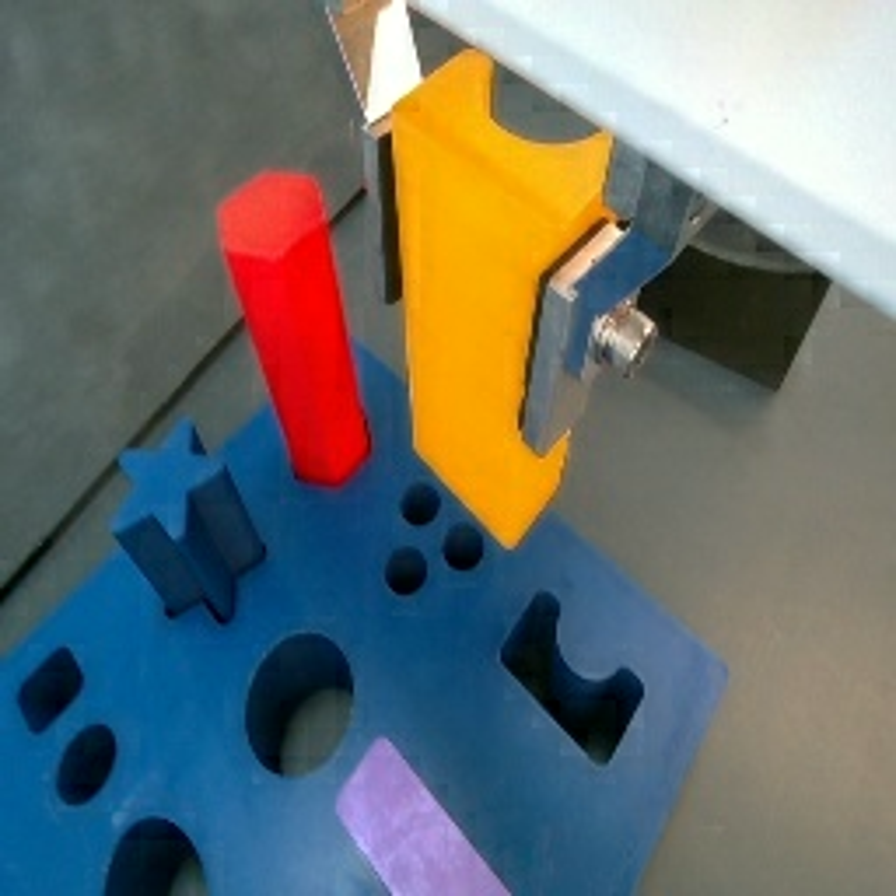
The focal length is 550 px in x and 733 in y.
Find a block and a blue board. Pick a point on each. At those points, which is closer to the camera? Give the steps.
Block: at (274, 232), depth: about 19.1 cm
Blue board: at (435, 614), depth: about 23.1 cm
Comparison: 19.1 < 23.1
Closer to the camera: block
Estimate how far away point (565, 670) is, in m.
0.222
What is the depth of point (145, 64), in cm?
35.7
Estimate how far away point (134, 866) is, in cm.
20.7
